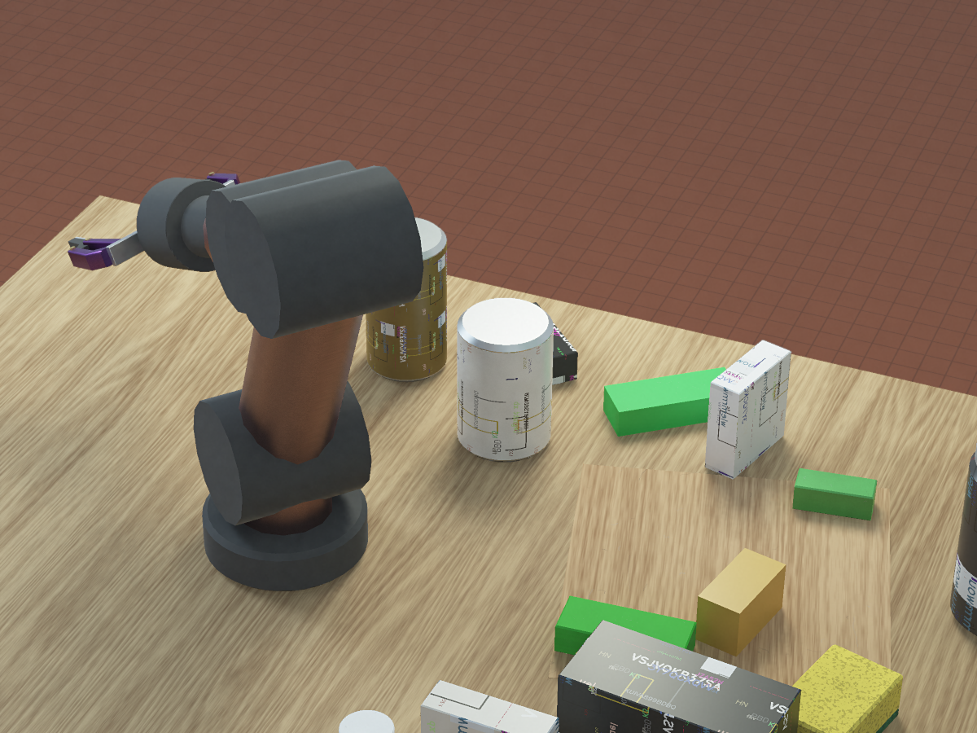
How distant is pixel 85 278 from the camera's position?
2.208 metres

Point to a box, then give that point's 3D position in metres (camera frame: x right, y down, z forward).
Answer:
(747,409), at (0.198, 0.033, 1.947)

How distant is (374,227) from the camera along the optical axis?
64.27 inches

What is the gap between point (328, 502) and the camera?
186.7 cm

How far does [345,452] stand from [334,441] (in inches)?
0.51

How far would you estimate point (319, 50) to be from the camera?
3919 millimetres

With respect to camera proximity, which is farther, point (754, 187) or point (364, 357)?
point (754, 187)

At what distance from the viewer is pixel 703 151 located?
3.667 meters

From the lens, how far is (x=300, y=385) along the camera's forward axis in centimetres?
173.0

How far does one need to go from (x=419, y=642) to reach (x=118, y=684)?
213 millimetres

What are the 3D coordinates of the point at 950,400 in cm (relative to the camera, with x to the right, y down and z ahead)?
(37.4, 2.7, 206.3)

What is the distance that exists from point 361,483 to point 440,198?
172.9 cm

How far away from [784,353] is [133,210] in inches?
25.79

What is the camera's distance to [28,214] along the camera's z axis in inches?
138.06

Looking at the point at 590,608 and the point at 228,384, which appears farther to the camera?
the point at 228,384

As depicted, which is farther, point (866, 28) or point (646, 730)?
point (866, 28)

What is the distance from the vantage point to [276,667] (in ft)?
5.859

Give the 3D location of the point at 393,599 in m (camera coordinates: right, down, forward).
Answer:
(-0.069, 0.169, 1.849)
